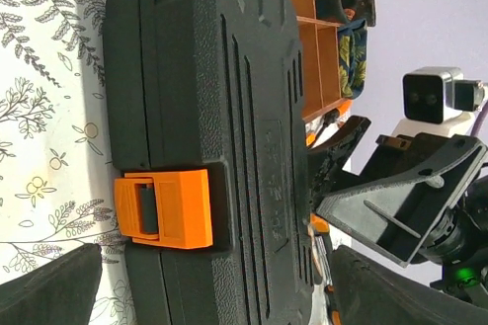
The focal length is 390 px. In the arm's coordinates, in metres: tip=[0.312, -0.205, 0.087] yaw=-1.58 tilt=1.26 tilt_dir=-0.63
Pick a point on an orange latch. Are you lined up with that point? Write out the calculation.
Orange latch: at (163, 207)
Where the gripper would land if lowered vertically: (76, 242)
Gap right in the picture ≈ 0.020 m
Gap up in the picture ≈ 0.016 m
Picture right, in the arm's axes = (cos(yaw), sin(yaw)) = (cos(-1.58), sin(-1.58)) = (-0.009, -1.000)
Picture up, in the arm's axes = (-sin(yaw), cos(yaw)) = (1.000, -0.009)
Move = gap right · picture right + gap up · picture up = 0.020 · (-0.009, -1.000) + 0.016 · (1.000, -0.009) = (0.016, -0.020) m
Target = tip + move = (0.312, -0.205) + (0.016, -0.020) = (0.328, -0.225) m
Distance to move = √(0.016² + (-0.020)²) = 0.026 m
Lined up (within 0.02 m)? 0.026 ≥ 0.02, so no
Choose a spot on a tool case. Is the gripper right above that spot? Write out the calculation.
Tool case: at (203, 44)
Where the gripper would land if lowered vertically: (76, 242)
Gap right in the picture ≈ 0.018 m
Gap up in the picture ≈ 0.091 m
Picture right, in the arm's axes = (cos(yaw), sin(yaw)) = (cos(-1.58), sin(-1.58)) = (-0.009, -1.000)
Picture up, in the arm's axes = (-sin(yaw), cos(yaw)) = (1.000, -0.009)
Move = gap right · picture right + gap up · picture up = 0.018 · (-0.009, -1.000) + 0.091 · (1.000, -0.009) = (0.091, -0.019) m
Target = tip + move = (0.312, -0.205) + (0.091, -0.019) = (0.403, -0.224) m
Distance to move = √(0.091² + (-0.019)²) = 0.093 m
Lined up (within 0.02 m)? 0.093 ≥ 0.02, so no
